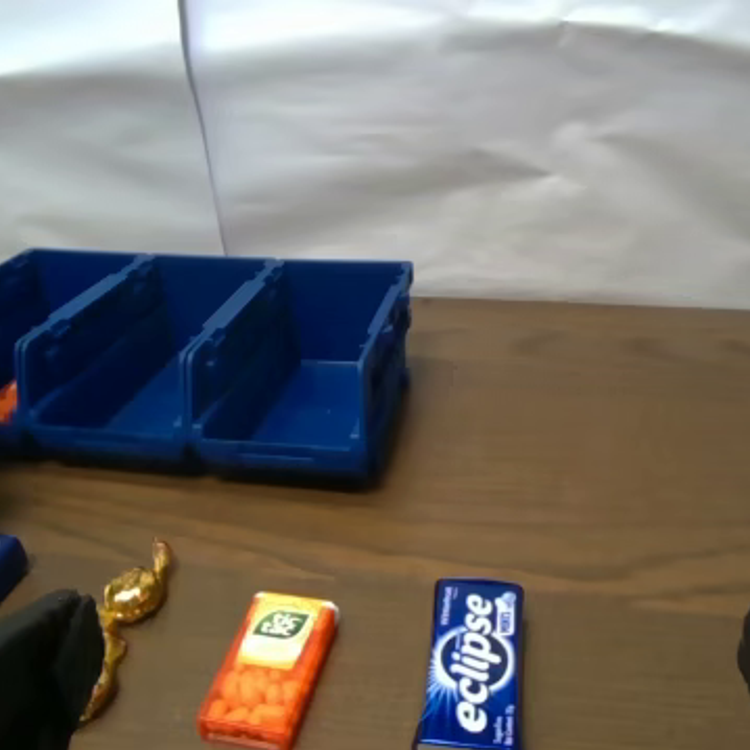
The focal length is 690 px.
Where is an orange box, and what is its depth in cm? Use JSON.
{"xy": [251, 717], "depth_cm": 25.4}
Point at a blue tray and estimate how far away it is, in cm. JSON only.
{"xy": [191, 362], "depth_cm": 36.7}
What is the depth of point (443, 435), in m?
0.439
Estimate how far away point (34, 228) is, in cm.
65.3
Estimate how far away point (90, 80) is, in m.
0.570
